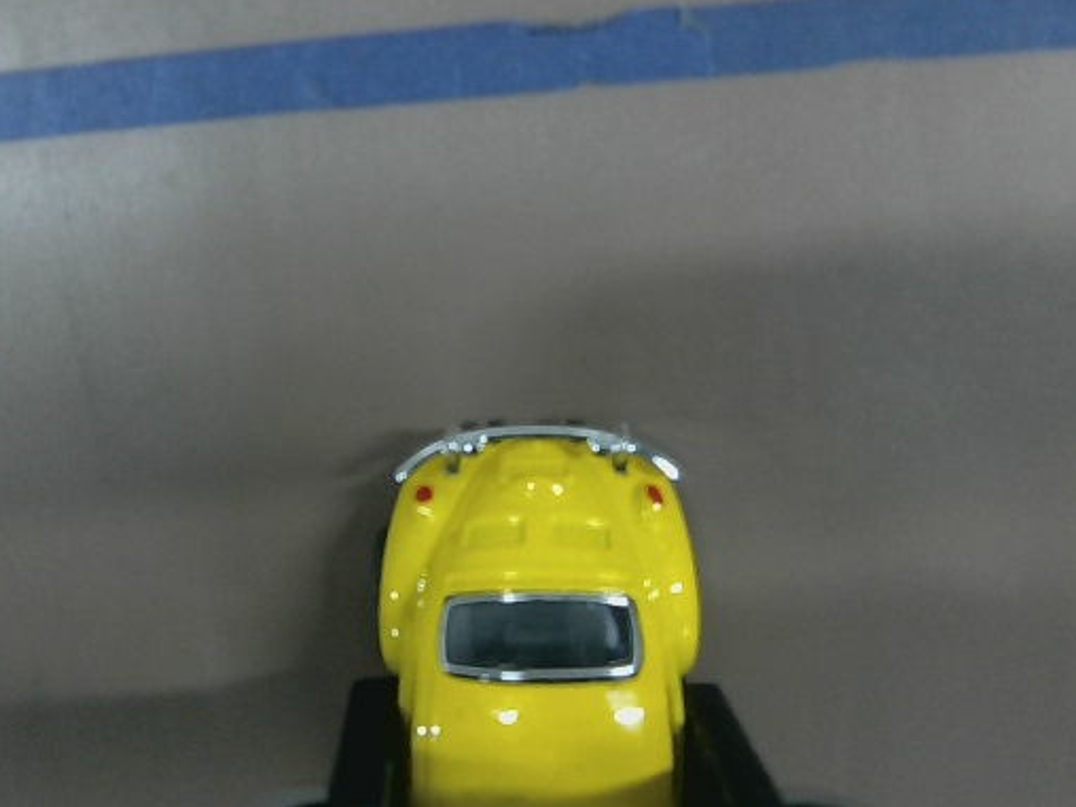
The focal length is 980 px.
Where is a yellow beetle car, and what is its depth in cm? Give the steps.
Position in the image: (539, 566)
Edges: (384, 659), (693, 659)
Size in the image = 693 − 384 = 309 px
Real size ≈ 4.3 cm
Depth = focal length × real size / size in the image = 980 × 4.3 / 309 = 13.6 cm
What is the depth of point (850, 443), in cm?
14.9
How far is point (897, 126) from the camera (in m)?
0.140
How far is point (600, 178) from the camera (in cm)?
14.4
